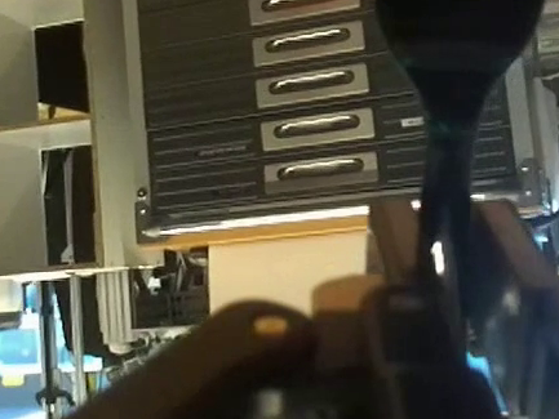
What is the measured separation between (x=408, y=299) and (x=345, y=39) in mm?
1469

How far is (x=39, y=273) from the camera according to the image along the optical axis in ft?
6.83

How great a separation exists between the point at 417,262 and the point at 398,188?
55.25 inches

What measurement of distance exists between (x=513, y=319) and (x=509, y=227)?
0.02 metres

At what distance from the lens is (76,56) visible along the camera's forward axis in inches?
84.60

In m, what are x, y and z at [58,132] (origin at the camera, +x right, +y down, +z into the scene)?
(-0.453, -0.160, 1.932)

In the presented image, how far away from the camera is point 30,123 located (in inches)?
74.39

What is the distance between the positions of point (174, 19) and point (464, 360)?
5.315 feet

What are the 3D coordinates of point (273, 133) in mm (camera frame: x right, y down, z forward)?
(-11, -130, 1601)

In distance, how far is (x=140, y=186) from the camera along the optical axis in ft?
5.53

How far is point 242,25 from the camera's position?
64.06 inches

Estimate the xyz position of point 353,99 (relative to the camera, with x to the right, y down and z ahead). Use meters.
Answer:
(0.121, -0.182, 1.558)

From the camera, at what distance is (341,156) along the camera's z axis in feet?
5.12

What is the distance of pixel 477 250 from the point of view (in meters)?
0.16

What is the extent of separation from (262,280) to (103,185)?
0.34 metres

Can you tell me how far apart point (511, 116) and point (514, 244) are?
142.1 cm

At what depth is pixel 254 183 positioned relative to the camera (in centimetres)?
160.9

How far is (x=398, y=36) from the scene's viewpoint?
0.15 metres
